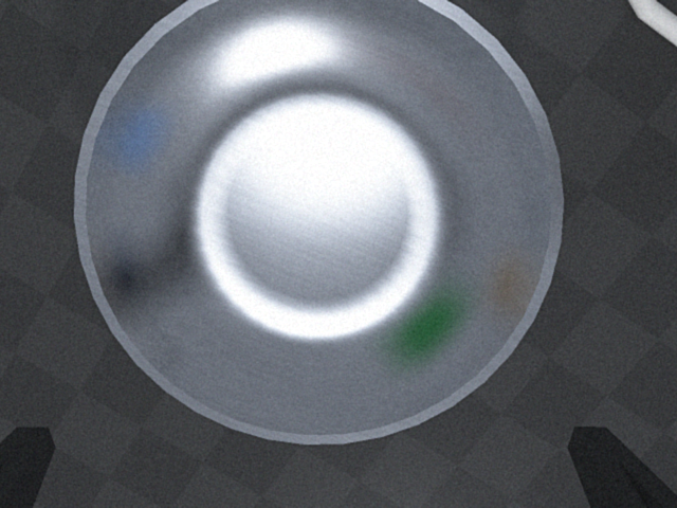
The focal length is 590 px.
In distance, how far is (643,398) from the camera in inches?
7.46

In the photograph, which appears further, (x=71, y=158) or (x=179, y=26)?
(x=71, y=158)

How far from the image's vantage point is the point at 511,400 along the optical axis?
0.189 m

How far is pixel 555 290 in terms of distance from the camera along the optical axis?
0.180 meters

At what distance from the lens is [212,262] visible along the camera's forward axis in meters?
0.171

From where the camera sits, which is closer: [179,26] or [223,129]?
[179,26]

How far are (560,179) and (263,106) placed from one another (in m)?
0.079

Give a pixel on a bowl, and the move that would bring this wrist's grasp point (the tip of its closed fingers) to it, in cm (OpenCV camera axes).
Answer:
(318, 212), offset (-0.2, -4.0, 7.7)

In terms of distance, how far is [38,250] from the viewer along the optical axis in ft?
0.572

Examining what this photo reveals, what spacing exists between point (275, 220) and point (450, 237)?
0.165 ft

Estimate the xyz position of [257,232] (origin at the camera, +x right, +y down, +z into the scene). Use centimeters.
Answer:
(-2.4, -0.6, 17.0)

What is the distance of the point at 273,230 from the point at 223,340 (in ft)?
0.117

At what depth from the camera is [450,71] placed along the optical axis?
0.148m

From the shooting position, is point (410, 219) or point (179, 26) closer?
point (179, 26)

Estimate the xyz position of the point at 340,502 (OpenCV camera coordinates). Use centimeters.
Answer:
(0.0, 8.4, 19.9)

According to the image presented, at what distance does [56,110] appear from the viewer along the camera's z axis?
6.44 inches

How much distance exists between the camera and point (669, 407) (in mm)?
190

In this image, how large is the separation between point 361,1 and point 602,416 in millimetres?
146
